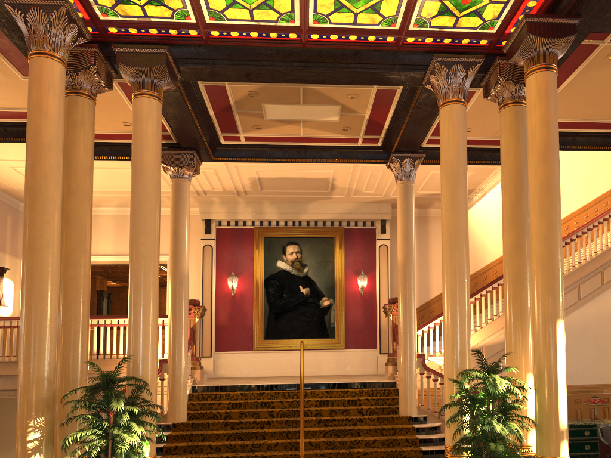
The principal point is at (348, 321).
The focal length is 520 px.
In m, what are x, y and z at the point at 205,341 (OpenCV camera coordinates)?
(-3.83, 0.55, 14.14)

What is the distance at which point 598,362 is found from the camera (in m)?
11.5

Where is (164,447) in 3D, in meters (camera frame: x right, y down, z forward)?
(-3.00, 2.10, 8.62)

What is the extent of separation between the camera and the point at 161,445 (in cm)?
874

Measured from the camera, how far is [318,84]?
25.8 ft

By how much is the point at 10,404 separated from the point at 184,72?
10.7 m

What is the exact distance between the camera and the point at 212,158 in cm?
1001

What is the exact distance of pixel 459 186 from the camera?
263 inches

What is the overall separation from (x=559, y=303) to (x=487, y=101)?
4332mm

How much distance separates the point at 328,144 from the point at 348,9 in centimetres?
396

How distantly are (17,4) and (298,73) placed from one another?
3194 millimetres

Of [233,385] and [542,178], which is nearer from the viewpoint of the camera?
[542,178]

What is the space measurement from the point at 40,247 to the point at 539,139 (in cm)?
558

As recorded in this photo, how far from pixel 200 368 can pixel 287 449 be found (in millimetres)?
2989

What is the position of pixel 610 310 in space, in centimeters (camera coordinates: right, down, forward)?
(589, -23, 1156)

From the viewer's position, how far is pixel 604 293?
11.6 meters

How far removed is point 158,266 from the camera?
6455 mm

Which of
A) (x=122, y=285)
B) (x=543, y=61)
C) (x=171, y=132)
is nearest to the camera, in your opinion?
(x=543, y=61)

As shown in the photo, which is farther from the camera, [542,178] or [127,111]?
[127,111]

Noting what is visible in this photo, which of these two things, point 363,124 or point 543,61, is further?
point 363,124

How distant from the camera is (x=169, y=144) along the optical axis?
32.5ft

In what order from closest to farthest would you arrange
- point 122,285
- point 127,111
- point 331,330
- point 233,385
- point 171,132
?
point 127,111 < point 171,132 < point 233,385 < point 331,330 < point 122,285

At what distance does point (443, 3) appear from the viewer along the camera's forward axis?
6070 mm
